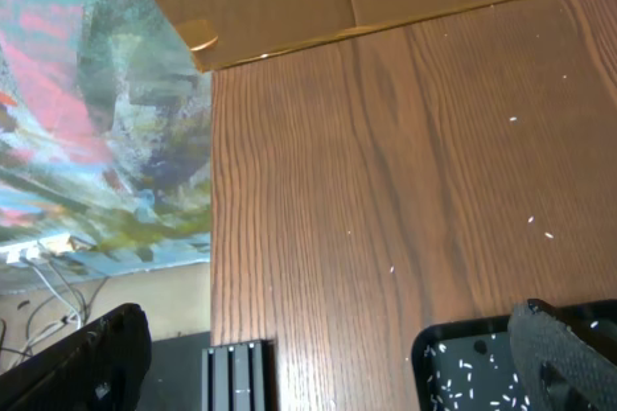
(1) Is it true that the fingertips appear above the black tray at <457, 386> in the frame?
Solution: Yes.
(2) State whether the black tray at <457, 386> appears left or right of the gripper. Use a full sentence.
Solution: To line up with the black tray at <457, 386>, the gripper must shift right.
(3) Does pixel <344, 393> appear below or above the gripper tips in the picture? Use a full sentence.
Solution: Pixel <344, 393> appears below the gripper tips in the picture.
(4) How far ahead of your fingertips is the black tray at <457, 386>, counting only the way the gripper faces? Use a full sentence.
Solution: Depth-wise, along the approach, the black tray at <457, 386> lies in front of the fingers by 17.7cm.
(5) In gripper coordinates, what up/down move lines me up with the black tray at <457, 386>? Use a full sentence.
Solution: The up/down move of the end effector in its own frame that lines it up with the black tray at <457, 386> is 25.1cm down.
